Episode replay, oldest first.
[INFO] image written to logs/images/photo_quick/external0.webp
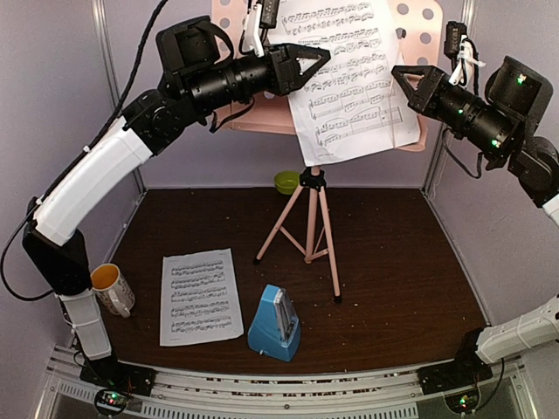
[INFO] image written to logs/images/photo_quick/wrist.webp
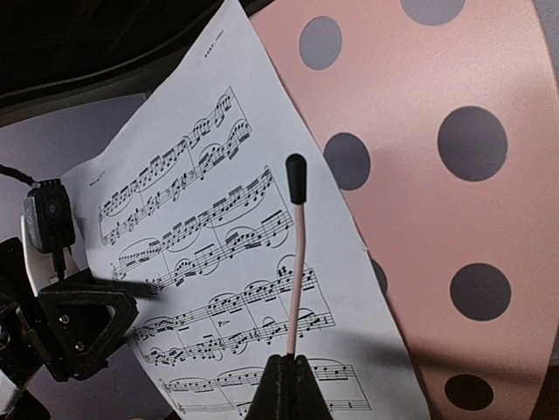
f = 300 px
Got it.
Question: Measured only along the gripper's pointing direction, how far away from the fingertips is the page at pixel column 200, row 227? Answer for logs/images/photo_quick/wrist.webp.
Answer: 70 mm more.

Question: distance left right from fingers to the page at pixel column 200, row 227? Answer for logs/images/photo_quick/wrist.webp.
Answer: About 44 mm left, I think.

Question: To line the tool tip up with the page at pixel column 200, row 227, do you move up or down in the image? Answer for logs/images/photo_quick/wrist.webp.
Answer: Head up to aim at the page at pixel column 200, row 227.

